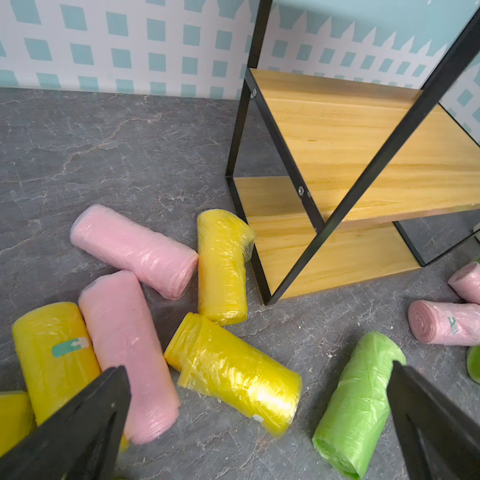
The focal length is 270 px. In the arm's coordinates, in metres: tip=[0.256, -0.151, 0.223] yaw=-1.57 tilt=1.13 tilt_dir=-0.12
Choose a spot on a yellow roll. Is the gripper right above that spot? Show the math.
Yellow roll: pixel (232, 374)
Going straight down, the gripper lands at: (198, 424)
Error right in the image ≈ 0.022 m
Error up in the image ≈ 0.035 m
Image right, in the arm's axes = (cos(yaw), sin(yaw)) = (cos(-1.57), sin(-1.57)) = (0.001, -1.000)
Image up, in the arm's axes = (-sin(yaw), cos(yaw)) = (1.000, 0.001)
Move = error right · image right + error up · image up = 0.022 · (0.001, -1.000) + 0.035 · (1.000, 0.001) = (0.035, -0.022) m
Target = tip + move = (0.256, -0.151) + (0.035, -0.022) = (0.291, -0.173) m
Length of the move = √(0.035² + (-0.022)²) = 0.041 m
Lined up (within 0.02 m)? 0.041 ≥ 0.02, so no
